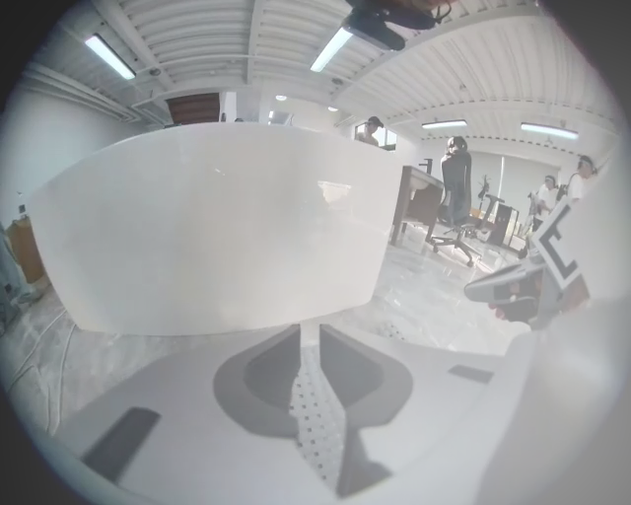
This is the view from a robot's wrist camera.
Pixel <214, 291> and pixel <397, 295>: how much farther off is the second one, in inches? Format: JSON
{"value_in": 12.4}

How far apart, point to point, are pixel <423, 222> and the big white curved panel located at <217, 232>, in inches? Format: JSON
{"value_in": 82.7}

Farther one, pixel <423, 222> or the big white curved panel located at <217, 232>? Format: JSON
{"value": "pixel <423, 222>"}

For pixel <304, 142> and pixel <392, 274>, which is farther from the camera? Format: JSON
{"value": "pixel <392, 274>"}

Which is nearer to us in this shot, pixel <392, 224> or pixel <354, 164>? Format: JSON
{"value": "pixel <354, 164>"}

